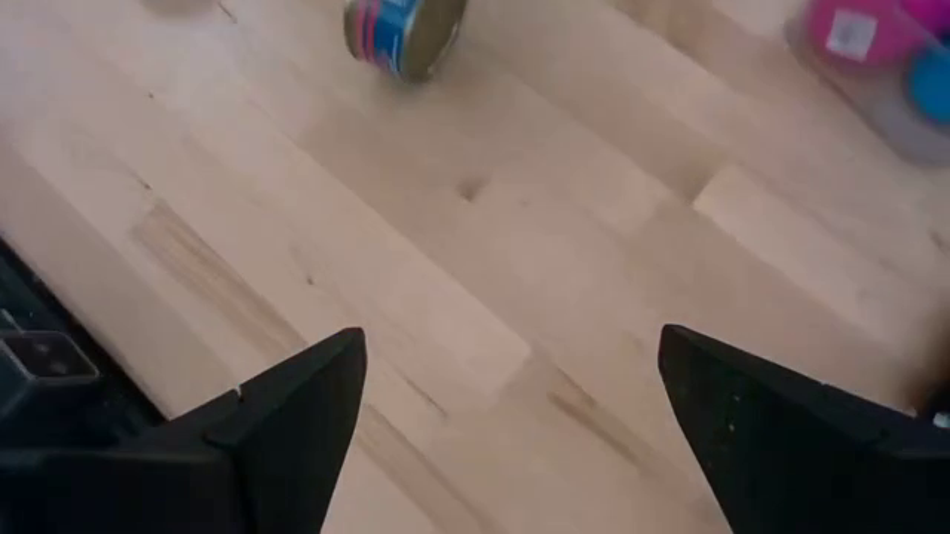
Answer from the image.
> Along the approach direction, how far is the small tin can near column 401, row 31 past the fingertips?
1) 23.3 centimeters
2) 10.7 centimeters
1
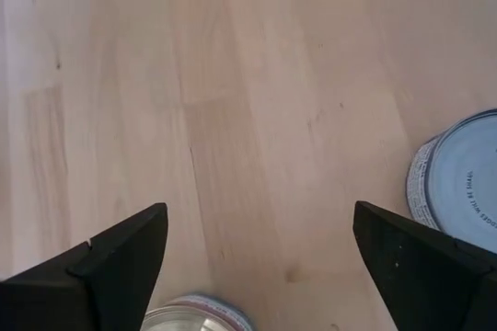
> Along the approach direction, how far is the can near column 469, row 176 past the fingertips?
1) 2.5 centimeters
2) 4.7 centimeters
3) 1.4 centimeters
2
